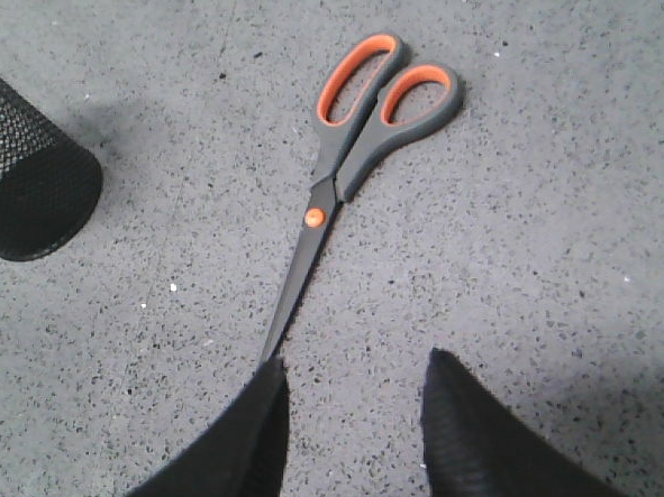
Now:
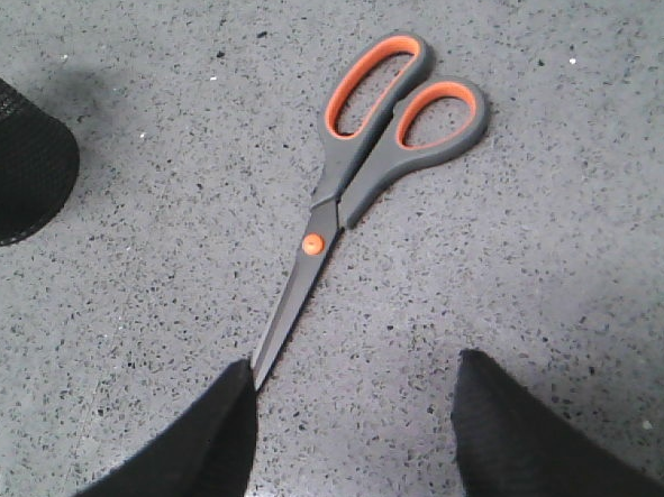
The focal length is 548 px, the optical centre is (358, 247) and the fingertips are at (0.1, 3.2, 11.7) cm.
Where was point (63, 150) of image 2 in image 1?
[88, 171]
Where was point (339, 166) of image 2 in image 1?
[333, 148]
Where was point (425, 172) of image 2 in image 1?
[411, 146]
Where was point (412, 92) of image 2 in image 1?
[392, 79]
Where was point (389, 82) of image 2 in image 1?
[371, 75]
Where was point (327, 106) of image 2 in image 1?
[318, 101]
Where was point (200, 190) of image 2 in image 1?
[211, 188]
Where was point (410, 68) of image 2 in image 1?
[388, 60]
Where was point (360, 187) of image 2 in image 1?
[353, 163]
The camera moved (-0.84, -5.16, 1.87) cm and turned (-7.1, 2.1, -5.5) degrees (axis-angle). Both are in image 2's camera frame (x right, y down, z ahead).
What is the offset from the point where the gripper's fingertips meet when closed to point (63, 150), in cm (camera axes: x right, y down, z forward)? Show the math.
Same point in image 1: (88, 171)
Lens distortion: small
Corrected for the turn = (88, 171) rotated by (7.1, -2.1, 5.5) degrees = (67, 70)
Disparity in y = 70 − 150 = -80 px
Pixels from centre = 70 − 247 = -177 px
Depth = (focal length × move down − pixels from centre × move ahead) ÷ disparity = (548 × (-5.16) − (-177) × 1.87) ÷ (-80) = (-2827.68 − (-330.99)) ÷ (-80) = -2496.69 ÷ (-80) = 31.2 cm
Right of the camera ≈ -16.6 cm
Down from the camera ≈ -5.4 cm
From the fingertips = (right, down, depth) − fingertips = (-16.6, -5.4, 31.2) − (0.1, 3.2, 11.7) = (-16.7, -8.6, 19.5) cm
Between the fingers? no
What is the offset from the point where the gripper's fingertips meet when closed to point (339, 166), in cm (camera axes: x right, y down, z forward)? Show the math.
Same point in image 1: (333, 148)
Lens distortion: small
Corrected for the turn = (333, 148) rotated by (7.1, -2.1, 5.5) degrees = (325, 73)
Disparity in y = 73 − 166 = -93 px
Pixels from centre = 73 − 247 = -174 px
Depth = (focal length × move down − pixels from centre × move ahead) ÷ disparity = (548 × (-5.16) − (-174) × 1.87) ÷ (-93) = (-2827.68 − (-325.38)) ÷ (-93) = -2502.3 ÷ (-93) = 26.9 cm
Right of the camera = (x − centre x) × depth ÷ focal length = (339 − 358) × 26.9 ÷ 548 = -0.9 cm
Down from the camera = (y − centre y) × depth ÷ focal length = (166 − 247) × 26.9 ÷ 548 = -4.0 cm
From the fingertips = (right, down, depth) − fingertips = (-0.9, -4.0, 26.9) − (0.1, 3.2, 11.7) = (-1.0, -7.2, 15.2) cm
Between the fingers? no
